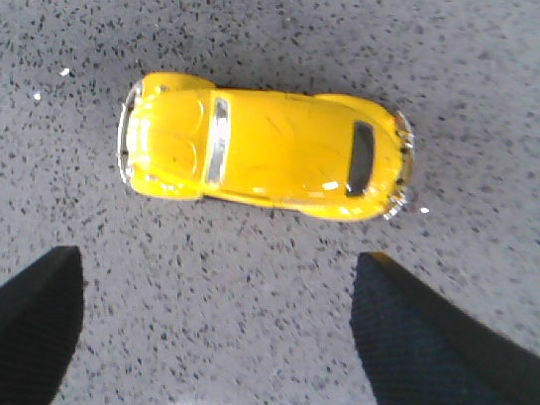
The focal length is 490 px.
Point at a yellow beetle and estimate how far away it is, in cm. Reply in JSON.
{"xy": [323, 155], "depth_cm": 16.6}
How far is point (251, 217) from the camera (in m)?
0.202
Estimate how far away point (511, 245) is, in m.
0.197
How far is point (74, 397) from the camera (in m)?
0.206
